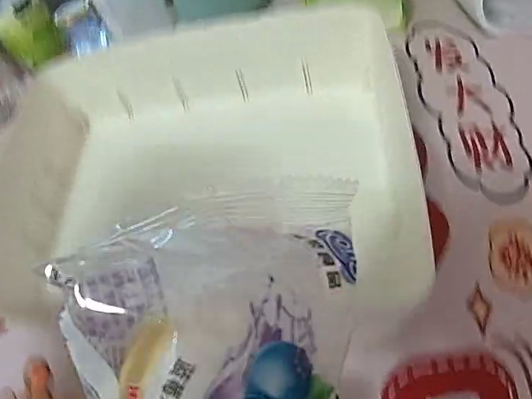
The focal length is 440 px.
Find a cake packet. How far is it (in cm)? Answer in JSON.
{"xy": [207, 324], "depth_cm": 7.5}
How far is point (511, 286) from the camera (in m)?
0.257
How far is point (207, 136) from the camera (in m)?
0.389
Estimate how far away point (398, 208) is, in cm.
27.3
